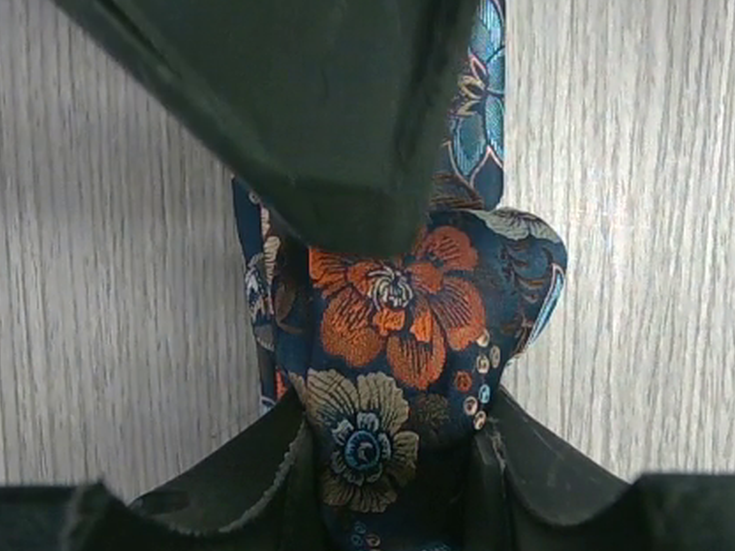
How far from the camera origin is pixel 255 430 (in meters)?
0.102

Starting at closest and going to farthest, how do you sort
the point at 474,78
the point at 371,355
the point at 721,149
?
the point at 371,355
the point at 474,78
the point at 721,149

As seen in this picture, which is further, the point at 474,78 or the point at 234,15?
the point at 474,78

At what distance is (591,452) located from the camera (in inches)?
6.36

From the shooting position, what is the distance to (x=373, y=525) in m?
0.106

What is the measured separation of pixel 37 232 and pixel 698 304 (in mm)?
153

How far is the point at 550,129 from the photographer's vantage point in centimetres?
15.5

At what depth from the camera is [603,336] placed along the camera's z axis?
15.9 centimetres

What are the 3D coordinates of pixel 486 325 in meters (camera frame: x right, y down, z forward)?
(0.018, 0.008, 0.103)

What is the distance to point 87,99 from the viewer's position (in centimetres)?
15.8

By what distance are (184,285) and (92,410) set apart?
0.037 meters

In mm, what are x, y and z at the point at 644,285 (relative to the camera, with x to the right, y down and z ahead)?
(64, 2, 157)

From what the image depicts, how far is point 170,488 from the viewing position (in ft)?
0.265

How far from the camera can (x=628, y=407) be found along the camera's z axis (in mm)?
160

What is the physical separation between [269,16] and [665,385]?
135 mm

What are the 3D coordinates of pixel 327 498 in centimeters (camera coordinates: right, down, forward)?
(-0.6, 3.4, 10.6)

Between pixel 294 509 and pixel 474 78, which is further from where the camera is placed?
pixel 474 78

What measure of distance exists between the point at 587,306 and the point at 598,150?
0.117 ft

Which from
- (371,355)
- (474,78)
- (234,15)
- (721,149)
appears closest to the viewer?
(234,15)

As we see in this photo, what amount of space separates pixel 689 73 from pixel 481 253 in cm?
8.3

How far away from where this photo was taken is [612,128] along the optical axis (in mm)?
154

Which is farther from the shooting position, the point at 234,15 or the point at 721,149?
the point at 721,149

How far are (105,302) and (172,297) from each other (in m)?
0.015
